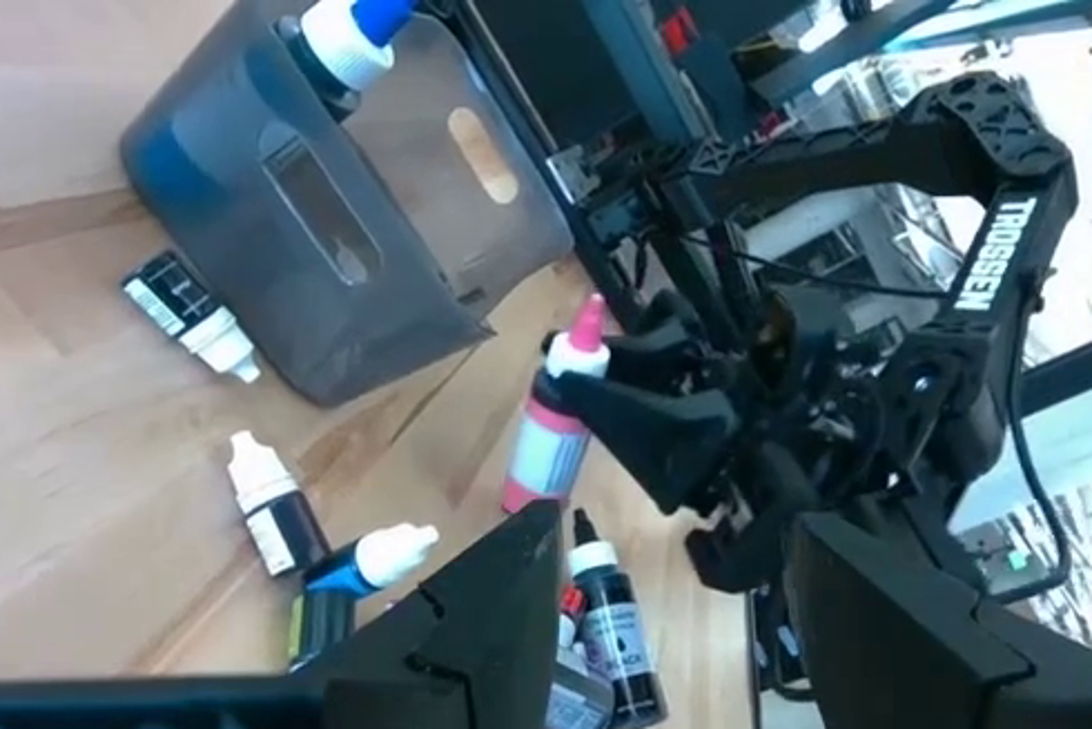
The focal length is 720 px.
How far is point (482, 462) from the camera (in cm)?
31.8
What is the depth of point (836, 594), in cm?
8.8
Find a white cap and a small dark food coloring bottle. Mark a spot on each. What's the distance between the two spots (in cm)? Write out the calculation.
White cap: at (393, 549), depth ≈ 19.3 cm
Small dark food coloring bottle: at (611, 632), depth ≈ 29.6 cm
Difference across the image ≈ 7.9 cm
Depth difference = 29.6 - 19.3 = 10.3 cm
Distance = √(difference across the image² + depth difference²) = √(7.9² + 10.3²) = 13.0 cm
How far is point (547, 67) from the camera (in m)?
0.870
